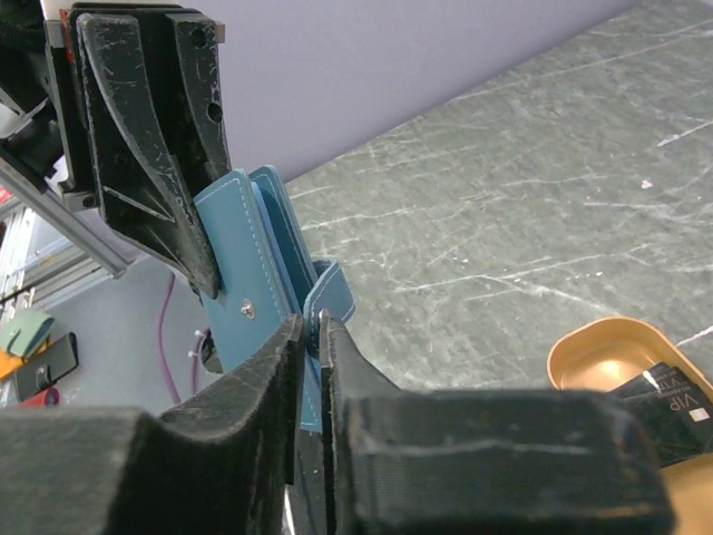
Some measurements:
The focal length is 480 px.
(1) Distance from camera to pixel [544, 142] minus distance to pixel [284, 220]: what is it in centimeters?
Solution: Roughly 48.4 cm
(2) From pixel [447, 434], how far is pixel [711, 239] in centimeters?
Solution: Roughly 59.5 cm
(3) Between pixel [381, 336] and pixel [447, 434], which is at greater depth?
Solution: Pixel [381, 336]
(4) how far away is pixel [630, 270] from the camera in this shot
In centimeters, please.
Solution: Roughly 51.7 cm
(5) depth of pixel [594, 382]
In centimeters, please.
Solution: Roughly 45.9 cm
